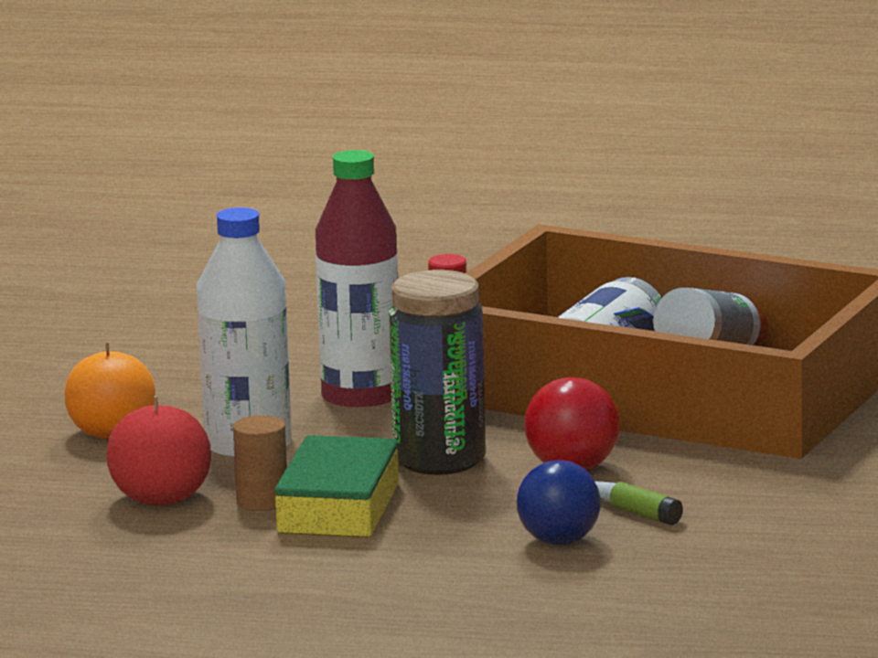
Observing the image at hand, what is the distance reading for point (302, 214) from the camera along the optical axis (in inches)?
135.06

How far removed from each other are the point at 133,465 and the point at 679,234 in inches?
28.01

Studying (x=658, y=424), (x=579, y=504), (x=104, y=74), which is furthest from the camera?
(x=104, y=74)

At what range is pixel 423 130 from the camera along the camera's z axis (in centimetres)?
364.8

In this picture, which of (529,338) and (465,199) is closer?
(529,338)

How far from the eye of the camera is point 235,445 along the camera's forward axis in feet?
9.218

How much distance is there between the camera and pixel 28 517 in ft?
9.236

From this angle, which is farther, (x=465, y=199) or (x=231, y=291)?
(x=465, y=199)

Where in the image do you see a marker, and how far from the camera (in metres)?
(642, 502), 2.777 metres

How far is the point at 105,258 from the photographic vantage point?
3.336 meters

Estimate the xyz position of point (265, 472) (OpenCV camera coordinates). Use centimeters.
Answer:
(-11.9, 9.8, 280.6)

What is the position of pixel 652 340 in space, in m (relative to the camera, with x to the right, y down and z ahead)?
(0.152, 0.008, 2.905)

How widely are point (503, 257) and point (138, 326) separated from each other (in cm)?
30.3

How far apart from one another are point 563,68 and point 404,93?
0.540 ft

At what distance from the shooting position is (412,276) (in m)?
2.864

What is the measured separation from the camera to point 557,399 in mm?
2836

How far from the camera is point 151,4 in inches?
160.48

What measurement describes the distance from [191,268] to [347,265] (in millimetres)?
369
